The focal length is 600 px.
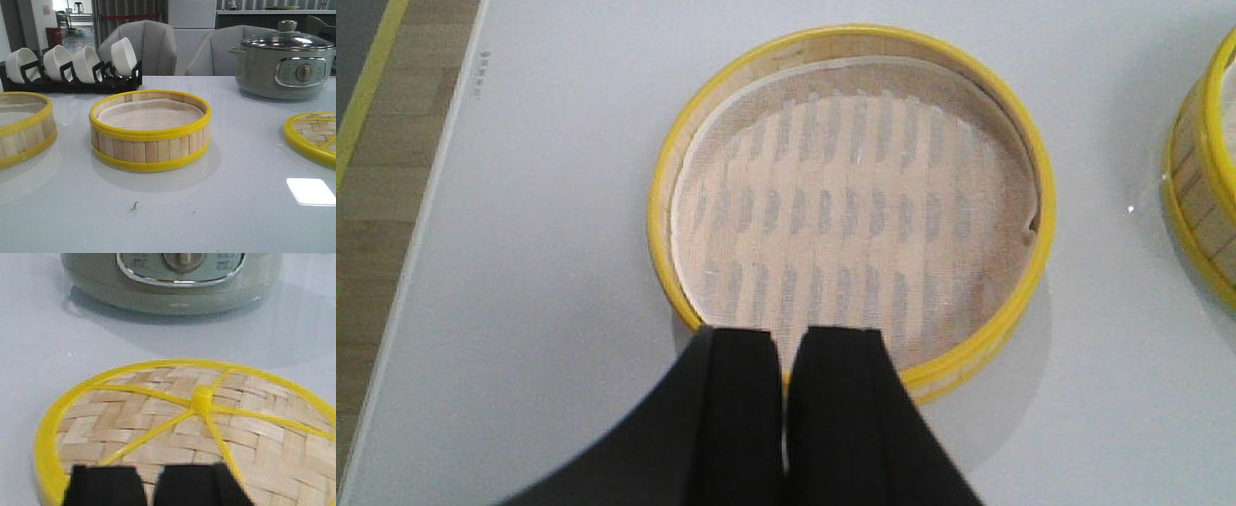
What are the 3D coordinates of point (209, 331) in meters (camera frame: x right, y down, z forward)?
(0.042, -0.048, 0.610)

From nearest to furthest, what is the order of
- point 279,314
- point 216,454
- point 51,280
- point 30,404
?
1. point 216,454
2. point 30,404
3. point 279,314
4. point 51,280

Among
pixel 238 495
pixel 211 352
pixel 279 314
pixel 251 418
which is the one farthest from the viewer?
pixel 279 314

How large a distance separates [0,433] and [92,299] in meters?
0.264

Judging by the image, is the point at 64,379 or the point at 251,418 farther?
the point at 64,379

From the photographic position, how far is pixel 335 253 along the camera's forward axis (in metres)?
0.857

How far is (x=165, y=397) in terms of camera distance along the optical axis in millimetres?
418

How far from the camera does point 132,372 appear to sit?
48.2 cm

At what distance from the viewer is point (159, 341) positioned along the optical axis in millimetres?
584

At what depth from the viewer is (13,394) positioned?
48.5 centimetres

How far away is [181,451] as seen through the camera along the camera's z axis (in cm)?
37.3

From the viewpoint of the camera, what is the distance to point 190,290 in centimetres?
58.0

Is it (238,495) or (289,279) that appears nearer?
(238,495)

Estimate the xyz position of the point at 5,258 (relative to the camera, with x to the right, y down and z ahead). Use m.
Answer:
(-0.209, -0.155, 0.768)

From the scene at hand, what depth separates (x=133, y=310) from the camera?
0.611 metres

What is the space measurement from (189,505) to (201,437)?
281 mm

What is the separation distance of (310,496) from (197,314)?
29.0 centimetres

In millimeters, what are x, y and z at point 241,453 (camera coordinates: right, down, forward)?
(45, 45, 374)

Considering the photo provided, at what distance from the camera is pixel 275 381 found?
0.481 meters

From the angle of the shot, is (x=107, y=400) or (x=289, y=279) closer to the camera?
(x=107, y=400)

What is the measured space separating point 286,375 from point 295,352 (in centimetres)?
5.1

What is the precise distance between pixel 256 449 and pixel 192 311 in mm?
251
